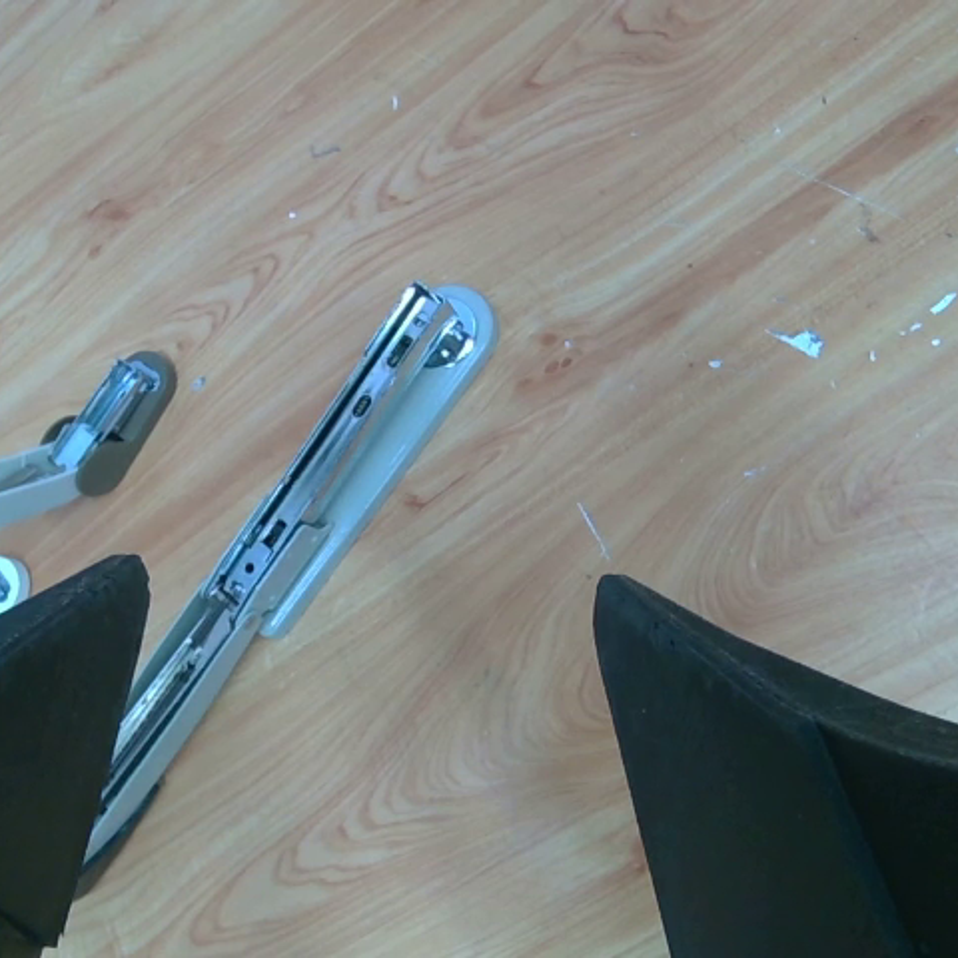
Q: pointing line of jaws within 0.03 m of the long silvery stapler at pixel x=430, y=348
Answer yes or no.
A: No
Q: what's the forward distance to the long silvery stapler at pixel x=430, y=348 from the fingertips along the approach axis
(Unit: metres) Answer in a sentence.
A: Ignoring sideways offset, the long silvery stapler at pixel x=430, y=348 is ahead of the fingertips along the gripper's axis by 0.14 m.
